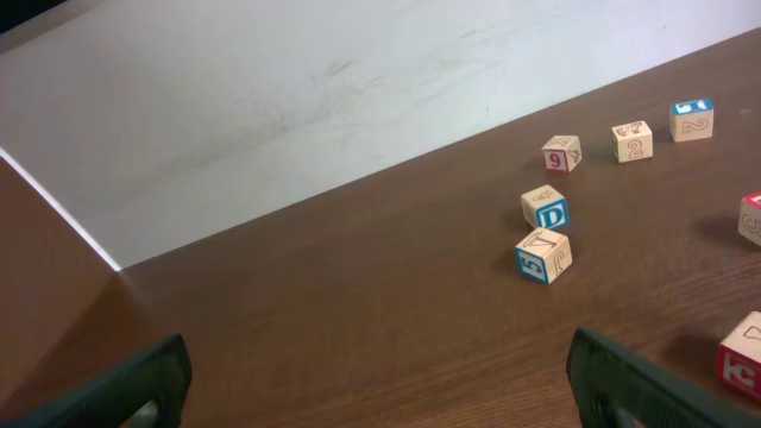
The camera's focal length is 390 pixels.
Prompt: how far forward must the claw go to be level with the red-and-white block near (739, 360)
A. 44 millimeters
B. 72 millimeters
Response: B.

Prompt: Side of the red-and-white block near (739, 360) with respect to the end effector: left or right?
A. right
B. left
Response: A.

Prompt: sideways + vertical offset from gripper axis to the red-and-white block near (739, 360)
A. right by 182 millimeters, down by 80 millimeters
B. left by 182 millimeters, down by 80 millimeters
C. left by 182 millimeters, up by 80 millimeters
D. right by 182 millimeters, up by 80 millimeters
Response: A.

